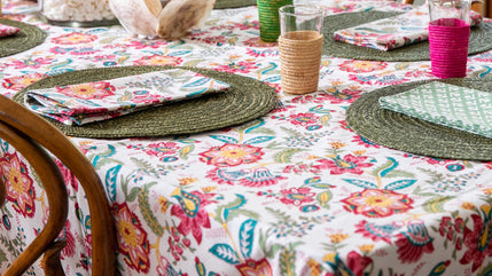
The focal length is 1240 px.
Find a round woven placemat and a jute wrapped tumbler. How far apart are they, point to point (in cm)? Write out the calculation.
Round woven placemat: at (170, 115), depth ≈ 174.7 cm
Jute wrapped tumbler: at (301, 48), depth ≈ 182.5 cm
Gap in the image plane ≈ 21.0 cm
Depth gap = 182.5 − 174.7 = 7.8 cm
Distance = √(gap in the image plane² + depth gap²) = √(21.0² + 7.8²) = 22.4 cm
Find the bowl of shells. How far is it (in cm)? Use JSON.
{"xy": [161, 4], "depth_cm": 221.6}
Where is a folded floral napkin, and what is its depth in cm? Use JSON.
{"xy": [118, 96], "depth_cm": 178.1}
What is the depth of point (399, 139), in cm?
163.1
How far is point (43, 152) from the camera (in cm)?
154.3
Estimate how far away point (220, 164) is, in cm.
158.4
